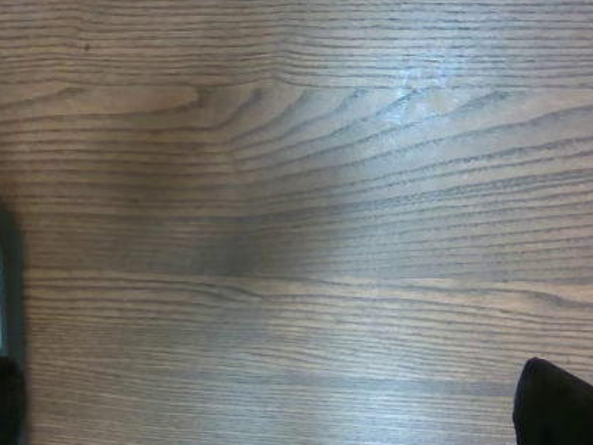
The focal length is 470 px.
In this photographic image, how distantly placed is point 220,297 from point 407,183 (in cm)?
14.3

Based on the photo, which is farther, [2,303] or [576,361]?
[576,361]

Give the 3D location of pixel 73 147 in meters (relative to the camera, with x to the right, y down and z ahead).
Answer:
(-0.145, -0.049, 0.294)

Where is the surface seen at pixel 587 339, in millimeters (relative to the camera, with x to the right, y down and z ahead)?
(190, 77, 318)

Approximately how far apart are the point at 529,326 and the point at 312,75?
0.215 m

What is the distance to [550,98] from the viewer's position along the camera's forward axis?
0.936ft

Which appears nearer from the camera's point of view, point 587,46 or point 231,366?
point 587,46

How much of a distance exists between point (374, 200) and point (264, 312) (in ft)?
0.342

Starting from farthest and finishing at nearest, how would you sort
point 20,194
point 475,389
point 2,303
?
point 475,389
point 20,194
point 2,303

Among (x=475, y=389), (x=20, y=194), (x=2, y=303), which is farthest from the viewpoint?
(x=475, y=389)

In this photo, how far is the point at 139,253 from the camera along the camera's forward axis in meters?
0.309

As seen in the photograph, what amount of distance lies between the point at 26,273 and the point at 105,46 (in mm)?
164

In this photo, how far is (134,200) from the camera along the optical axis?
0.988 feet

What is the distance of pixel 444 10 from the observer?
275 millimetres

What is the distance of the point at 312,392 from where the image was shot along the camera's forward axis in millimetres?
329

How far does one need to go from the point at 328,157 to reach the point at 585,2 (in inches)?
6.62

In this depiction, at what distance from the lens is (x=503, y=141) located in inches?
11.46

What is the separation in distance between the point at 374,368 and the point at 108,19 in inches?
11.21

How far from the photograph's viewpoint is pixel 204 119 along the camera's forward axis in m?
0.290

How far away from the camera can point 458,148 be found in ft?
0.958

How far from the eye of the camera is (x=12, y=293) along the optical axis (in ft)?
1.037

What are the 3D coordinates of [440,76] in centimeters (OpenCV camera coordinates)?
(8.5, -8.7, 28.3)

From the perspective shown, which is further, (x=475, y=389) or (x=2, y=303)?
(x=475, y=389)
